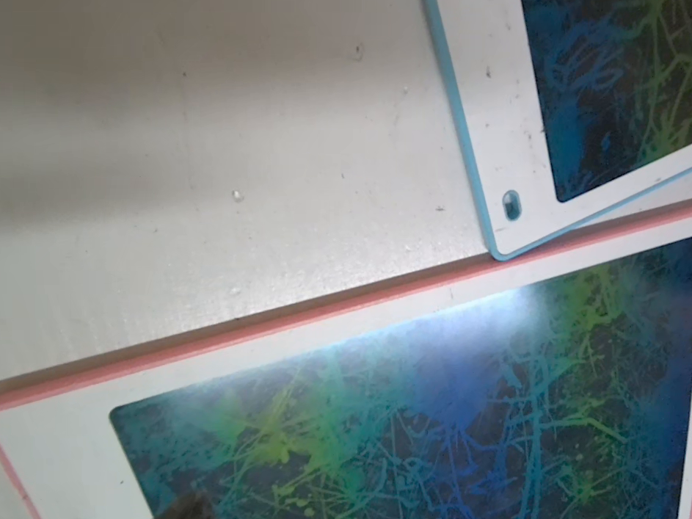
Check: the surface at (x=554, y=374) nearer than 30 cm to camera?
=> yep
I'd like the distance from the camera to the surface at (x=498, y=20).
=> about 14.9 cm
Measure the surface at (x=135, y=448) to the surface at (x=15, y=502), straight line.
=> about 3.6 cm
